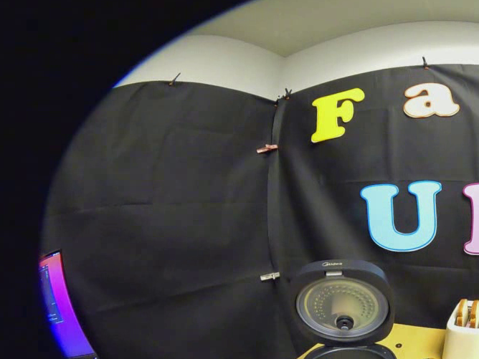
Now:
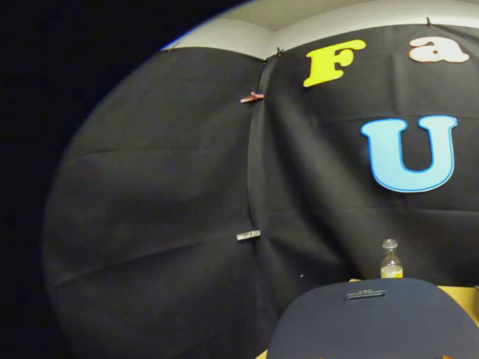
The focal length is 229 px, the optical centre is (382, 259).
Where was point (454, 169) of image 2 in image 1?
[436, 232]
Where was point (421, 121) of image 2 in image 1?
[410, 186]
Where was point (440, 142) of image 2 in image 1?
[426, 207]
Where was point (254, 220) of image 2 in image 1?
[274, 263]
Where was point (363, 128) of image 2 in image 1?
[362, 192]
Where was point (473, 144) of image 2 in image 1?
[455, 207]
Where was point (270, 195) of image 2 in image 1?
[287, 243]
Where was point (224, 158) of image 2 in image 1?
[247, 209]
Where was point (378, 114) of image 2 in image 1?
[374, 178]
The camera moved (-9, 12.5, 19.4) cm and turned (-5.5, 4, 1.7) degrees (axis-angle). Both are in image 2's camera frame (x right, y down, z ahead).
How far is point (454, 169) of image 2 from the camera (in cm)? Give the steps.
In image 1: (436, 232)
Lens distortion: too large to triangulate
Depth by eye ≈ 67.2 cm
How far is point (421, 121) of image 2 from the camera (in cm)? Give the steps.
In image 1: (410, 186)
Lens distortion: too large to triangulate
Depth by eye ≈ 64.0 cm
